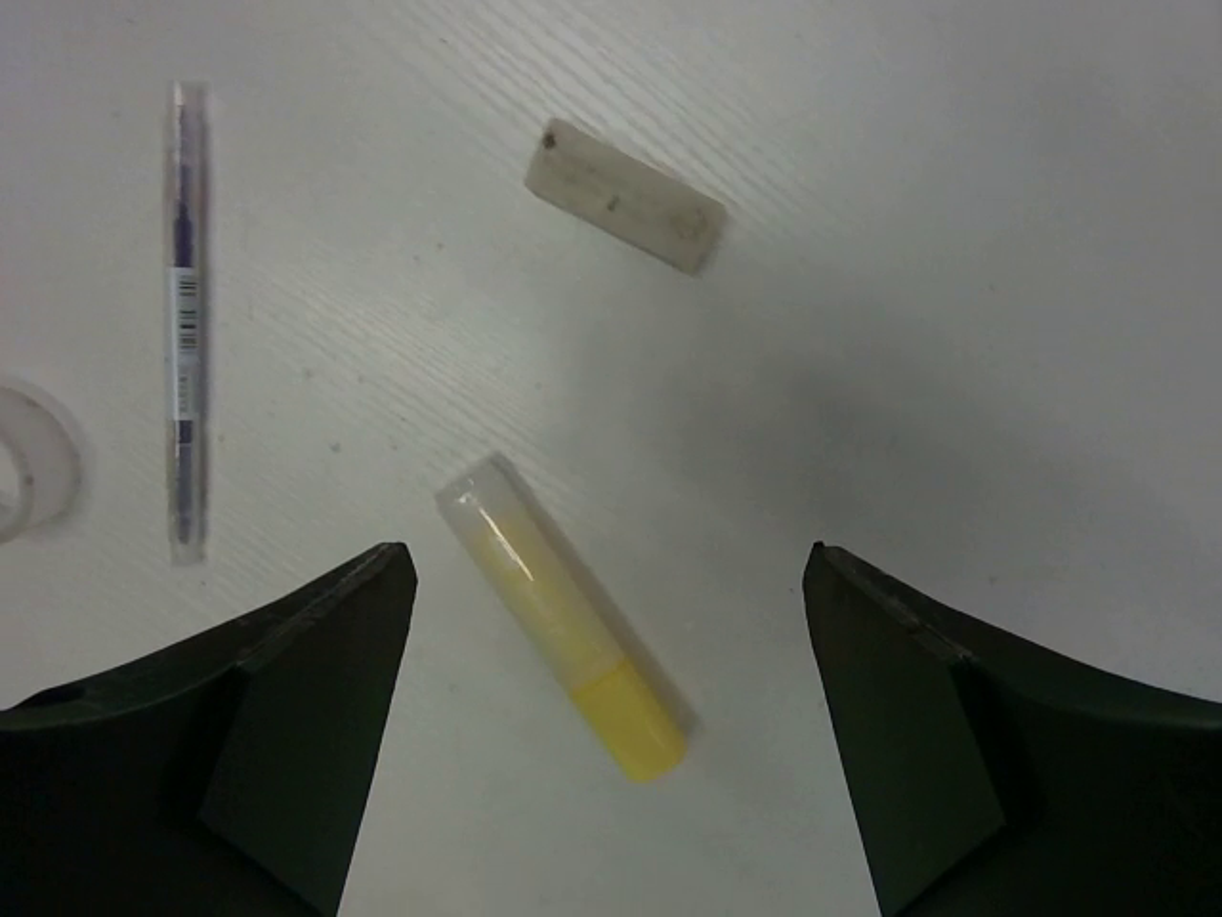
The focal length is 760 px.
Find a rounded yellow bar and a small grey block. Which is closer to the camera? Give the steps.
Rounded yellow bar: at (564, 640), depth ≈ 24.1 cm
Small grey block: at (627, 197), depth ≈ 20.6 cm
Depths: 20.6 < 24.1
Answer: small grey block
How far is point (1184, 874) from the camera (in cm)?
5.4
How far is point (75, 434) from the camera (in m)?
0.250
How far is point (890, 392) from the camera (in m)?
0.223
